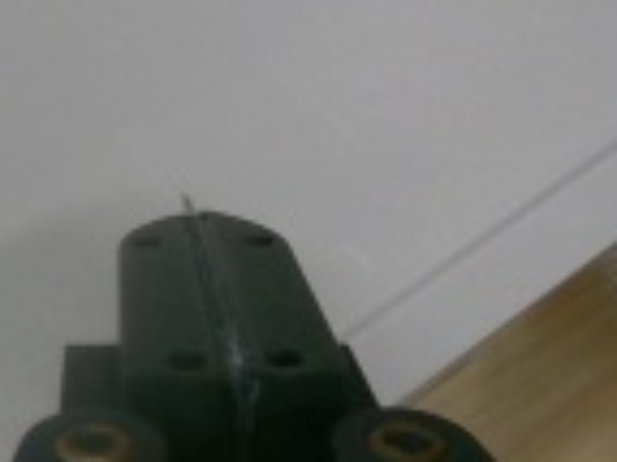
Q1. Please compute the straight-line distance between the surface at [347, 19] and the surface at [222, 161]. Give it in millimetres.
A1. 32 mm

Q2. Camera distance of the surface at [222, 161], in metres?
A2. 0.126 m

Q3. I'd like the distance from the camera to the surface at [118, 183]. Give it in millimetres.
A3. 122 mm

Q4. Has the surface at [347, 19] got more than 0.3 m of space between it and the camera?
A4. no

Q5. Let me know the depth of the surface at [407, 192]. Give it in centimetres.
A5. 13.2 cm

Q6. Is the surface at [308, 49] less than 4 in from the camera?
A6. no

